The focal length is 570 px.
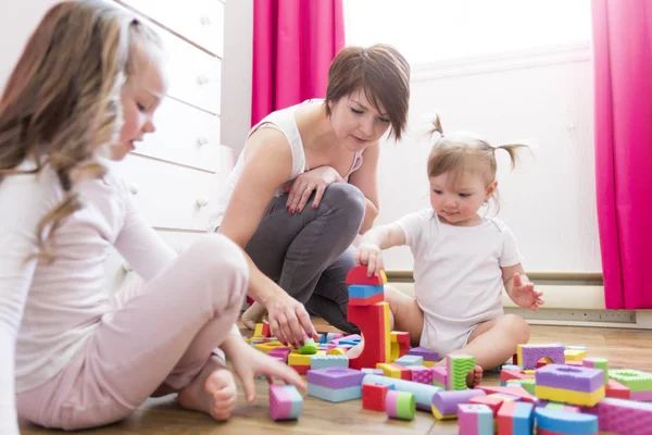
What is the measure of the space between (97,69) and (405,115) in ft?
2.44

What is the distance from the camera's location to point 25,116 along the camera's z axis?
73 cm

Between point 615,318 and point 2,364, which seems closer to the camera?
point 2,364

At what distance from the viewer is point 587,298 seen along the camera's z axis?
2027 mm

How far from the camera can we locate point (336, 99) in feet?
4.48

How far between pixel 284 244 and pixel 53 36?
0.90m

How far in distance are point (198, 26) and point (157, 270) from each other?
970 mm

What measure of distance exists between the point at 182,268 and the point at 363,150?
1.02m

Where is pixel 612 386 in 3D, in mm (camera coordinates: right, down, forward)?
(452, 267, 905)

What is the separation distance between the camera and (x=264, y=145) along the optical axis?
54.1 inches

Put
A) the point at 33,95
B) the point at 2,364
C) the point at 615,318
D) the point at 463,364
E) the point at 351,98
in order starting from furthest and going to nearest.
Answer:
the point at 615,318 → the point at 351,98 → the point at 463,364 → the point at 33,95 → the point at 2,364

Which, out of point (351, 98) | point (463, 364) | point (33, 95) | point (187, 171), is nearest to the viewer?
point (33, 95)

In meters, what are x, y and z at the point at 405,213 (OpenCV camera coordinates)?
(0.33, -0.02, 2.34)

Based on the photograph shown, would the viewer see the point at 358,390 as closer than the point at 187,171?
Yes

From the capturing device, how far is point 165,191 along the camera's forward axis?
152cm

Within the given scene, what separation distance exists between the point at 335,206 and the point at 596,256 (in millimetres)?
1122

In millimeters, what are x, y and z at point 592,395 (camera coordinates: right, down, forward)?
(356, 237, 766)

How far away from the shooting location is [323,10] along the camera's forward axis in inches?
93.3

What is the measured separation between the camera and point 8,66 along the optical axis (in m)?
1.18

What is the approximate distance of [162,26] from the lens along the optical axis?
1.51 metres

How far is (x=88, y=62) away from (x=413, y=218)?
88 cm

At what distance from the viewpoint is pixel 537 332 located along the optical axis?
6.16ft

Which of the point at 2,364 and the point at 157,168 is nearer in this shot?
the point at 2,364
